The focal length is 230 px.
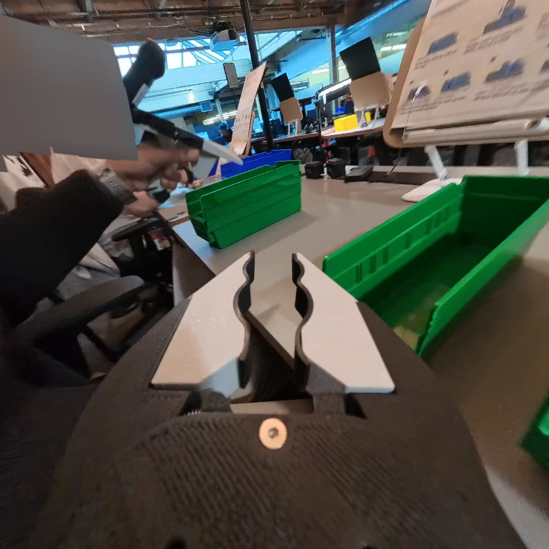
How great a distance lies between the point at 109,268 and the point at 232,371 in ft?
3.623

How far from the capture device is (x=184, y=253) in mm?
900

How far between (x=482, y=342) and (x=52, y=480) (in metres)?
0.386

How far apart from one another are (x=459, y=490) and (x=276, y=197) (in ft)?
1.915

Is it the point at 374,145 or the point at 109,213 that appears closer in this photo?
the point at 109,213

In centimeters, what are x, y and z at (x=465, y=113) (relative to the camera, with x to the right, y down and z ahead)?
(32.9, -27.8, 39.7)

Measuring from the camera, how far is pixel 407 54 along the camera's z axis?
475 millimetres

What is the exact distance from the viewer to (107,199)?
0.350 meters

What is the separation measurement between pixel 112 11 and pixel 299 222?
6575mm

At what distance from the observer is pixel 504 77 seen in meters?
0.356

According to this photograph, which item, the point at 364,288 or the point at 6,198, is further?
the point at 6,198

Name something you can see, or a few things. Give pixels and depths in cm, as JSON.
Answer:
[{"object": "single green bin", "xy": [445, 255], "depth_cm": 35.0}]

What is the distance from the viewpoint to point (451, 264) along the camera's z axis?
1.086 feet

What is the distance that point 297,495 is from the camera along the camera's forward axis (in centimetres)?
4.2

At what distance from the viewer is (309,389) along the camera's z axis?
0.074 meters

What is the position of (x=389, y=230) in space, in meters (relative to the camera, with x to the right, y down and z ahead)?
(0.132, -0.051, 0.264)

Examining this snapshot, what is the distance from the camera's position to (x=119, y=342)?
1433mm

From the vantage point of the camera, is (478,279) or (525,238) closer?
(478,279)
